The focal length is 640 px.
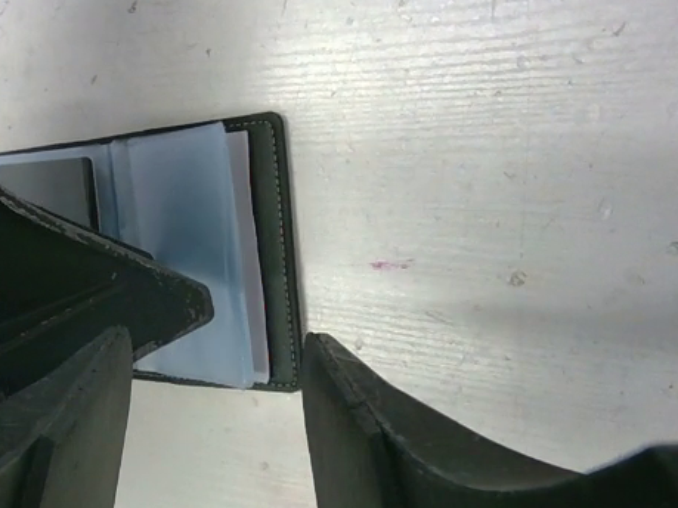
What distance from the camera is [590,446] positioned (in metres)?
0.220

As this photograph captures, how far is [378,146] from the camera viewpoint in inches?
8.83

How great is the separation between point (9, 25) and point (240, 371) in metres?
0.181

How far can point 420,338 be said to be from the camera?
0.231 metres

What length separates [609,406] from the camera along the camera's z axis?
21.6cm

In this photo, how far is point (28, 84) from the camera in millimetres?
264

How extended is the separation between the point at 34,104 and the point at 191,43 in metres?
0.083

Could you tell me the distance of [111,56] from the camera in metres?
0.249

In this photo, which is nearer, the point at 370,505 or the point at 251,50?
the point at 370,505

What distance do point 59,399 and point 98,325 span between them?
0.309ft

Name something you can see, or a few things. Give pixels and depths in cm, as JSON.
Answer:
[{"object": "holder", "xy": [256, 244], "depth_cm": 23.6}]

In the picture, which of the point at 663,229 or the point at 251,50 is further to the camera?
the point at 251,50

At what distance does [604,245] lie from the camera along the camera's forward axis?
209 mm

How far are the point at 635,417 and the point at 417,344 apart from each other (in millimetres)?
69

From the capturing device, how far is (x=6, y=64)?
26.5 cm

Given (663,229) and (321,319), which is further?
(321,319)

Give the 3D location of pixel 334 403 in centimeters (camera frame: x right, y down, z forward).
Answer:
(-0.1, 2.4, 10.5)

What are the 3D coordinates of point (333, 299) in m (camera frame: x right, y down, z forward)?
(-0.003, 0.016, 0.238)
